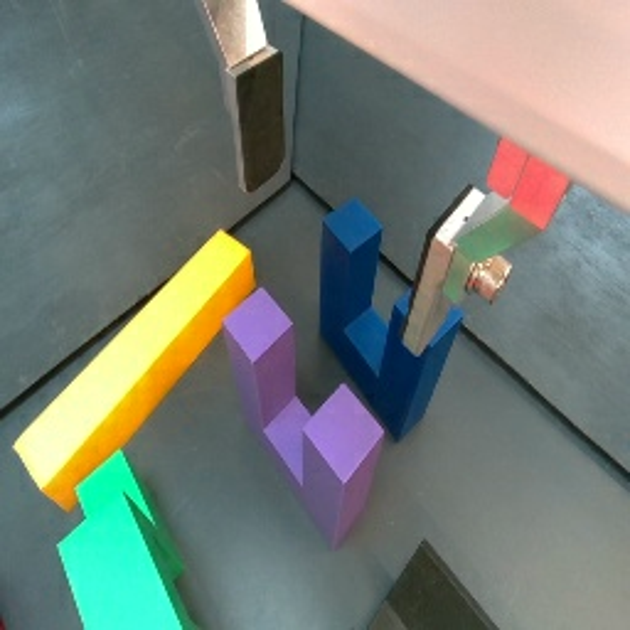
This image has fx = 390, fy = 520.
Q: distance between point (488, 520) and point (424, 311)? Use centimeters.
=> roughly 20.2 centimetres
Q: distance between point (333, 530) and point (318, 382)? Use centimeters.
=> roughly 10.4 centimetres
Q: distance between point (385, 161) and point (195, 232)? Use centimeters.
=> roughly 18.6 centimetres
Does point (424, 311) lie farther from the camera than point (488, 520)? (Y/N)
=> N
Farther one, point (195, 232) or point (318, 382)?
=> point (195, 232)
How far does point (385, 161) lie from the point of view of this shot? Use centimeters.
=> roughly 33.9 centimetres
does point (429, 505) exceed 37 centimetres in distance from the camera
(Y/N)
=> N
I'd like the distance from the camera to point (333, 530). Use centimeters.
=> roughly 23.4 centimetres
